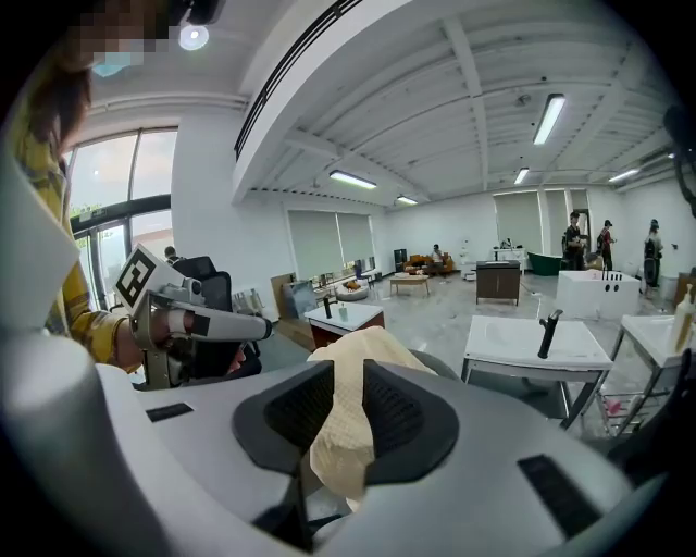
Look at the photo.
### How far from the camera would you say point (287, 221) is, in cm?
It's about 361 centimeters away.

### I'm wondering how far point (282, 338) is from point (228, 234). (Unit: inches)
roughly 93 inches

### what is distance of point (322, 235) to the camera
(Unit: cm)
Maybe 435 centimeters.

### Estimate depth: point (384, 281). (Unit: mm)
About 5525 millimeters from the camera.

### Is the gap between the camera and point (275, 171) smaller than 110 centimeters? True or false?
false

